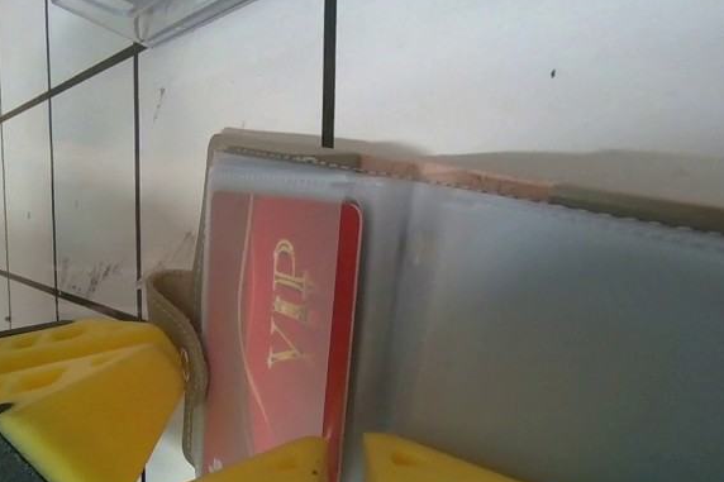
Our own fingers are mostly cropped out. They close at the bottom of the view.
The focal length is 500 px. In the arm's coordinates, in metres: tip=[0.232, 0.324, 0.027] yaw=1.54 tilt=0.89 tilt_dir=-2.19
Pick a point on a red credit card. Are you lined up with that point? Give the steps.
Red credit card: pixel (280, 284)
Spot straight below the gripper: (363, 453)
Error right in the image ≈ -0.021 m
Error up in the image ≈ 0.032 m
Image right, in the arm's axes = (cos(yaw), sin(yaw)) = (cos(1.54), sin(1.54)) = (0.031, 1.000)
Image up, in the arm's axes = (-sin(yaw), cos(yaw)) = (-1.000, 0.031)
Move = error right * image right + error up * image up = -0.021 * (0.031, 1.000) + 0.032 * (-1.000, 0.031) = (-0.033, -0.020) m
Target = tip + move = (0.232, 0.324) + (-0.033, -0.020) = (0.199, 0.304) m
Length of the move = sqrt((-0.033)^2 + (-0.020)^2) = 0.039 m
Lined up (within 0.02 m)? 0.039 >= 0.02, so no
